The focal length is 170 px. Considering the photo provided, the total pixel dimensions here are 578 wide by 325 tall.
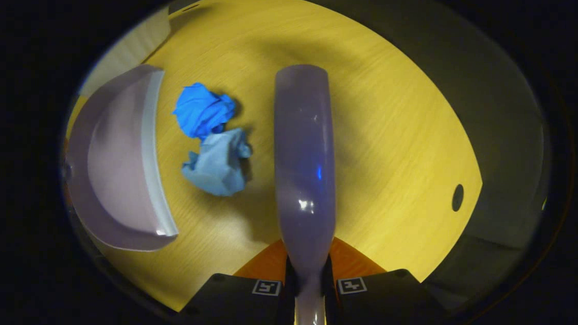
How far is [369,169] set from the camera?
13.5 cm

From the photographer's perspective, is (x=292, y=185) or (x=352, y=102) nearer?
(x=292, y=185)

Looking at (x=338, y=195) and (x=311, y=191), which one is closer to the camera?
(x=311, y=191)

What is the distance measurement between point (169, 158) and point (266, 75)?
0.118m

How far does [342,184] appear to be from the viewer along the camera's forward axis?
13.1cm

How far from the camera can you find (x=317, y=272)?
88 millimetres

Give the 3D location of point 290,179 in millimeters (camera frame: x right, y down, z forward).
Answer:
(1, 11, 94)

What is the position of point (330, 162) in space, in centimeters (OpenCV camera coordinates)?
(2.4, 0.0, 9.6)

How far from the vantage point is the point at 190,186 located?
0.118 m

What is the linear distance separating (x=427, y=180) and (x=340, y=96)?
0.151 m

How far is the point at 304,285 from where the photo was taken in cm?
8.6

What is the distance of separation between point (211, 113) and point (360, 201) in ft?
0.471

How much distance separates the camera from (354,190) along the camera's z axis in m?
0.132

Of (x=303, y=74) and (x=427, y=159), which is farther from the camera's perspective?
(x=427, y=159)

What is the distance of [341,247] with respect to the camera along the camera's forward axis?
0.324ft

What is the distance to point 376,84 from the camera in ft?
0.461

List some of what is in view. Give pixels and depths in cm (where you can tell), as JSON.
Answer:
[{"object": "scraps", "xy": [211, 141], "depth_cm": 10.1}, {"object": "dustpan", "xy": [115, 185]}, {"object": "broom", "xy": [305, 159], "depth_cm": 9.2}]

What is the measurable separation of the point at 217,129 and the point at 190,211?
81 mm
